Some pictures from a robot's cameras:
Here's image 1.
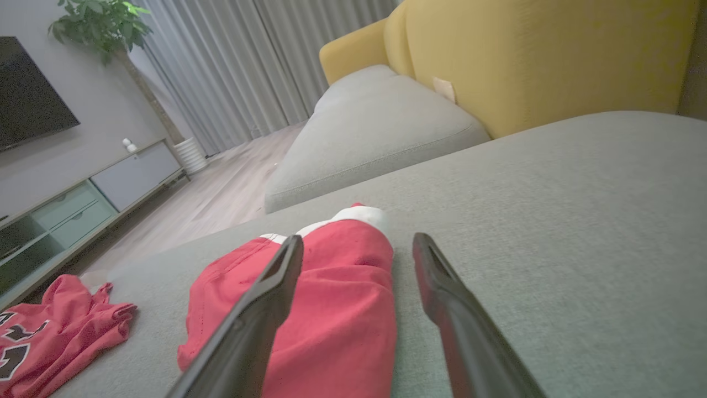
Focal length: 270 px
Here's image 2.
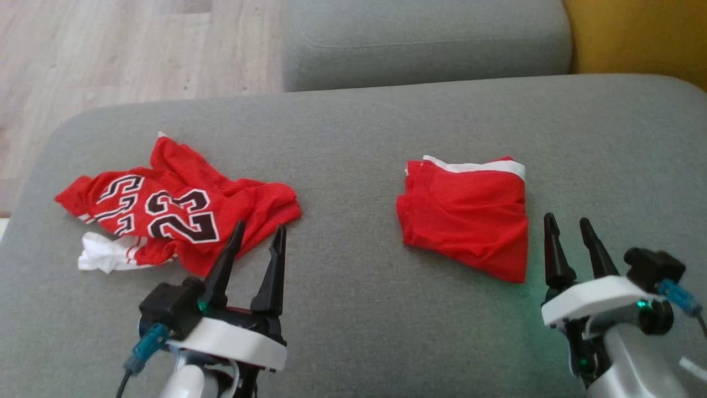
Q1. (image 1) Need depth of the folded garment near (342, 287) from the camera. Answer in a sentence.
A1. From where the picture was taken, the folded garment near (342, 287) is about 6.8 inches away.

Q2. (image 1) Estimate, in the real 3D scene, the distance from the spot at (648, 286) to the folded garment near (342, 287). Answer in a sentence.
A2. Taking depth into account, the spot at (648, 286) and the folded garment near (342, 287) are 7.3 inches apart.

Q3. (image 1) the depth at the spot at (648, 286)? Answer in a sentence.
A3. From where the picture was taken, the spot at (648, 286) is about 6.1 inches away.

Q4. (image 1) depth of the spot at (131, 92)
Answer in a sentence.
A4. Looking through the camera, the spot at (131, 92) is about 113.1 inches away.

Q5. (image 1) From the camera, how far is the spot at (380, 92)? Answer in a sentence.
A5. The camera is separated from the spot at (380, 92) by 43.4 inches.

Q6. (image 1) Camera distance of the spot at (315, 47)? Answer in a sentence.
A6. The estimated depth of the spot at (315, 47) from the camera is 127.8 inches.

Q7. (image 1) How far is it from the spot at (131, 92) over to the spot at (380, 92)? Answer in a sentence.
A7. Measured point to point, the spot at (131, 92) and the spot at (380, 92) are 126.6 inches apart.

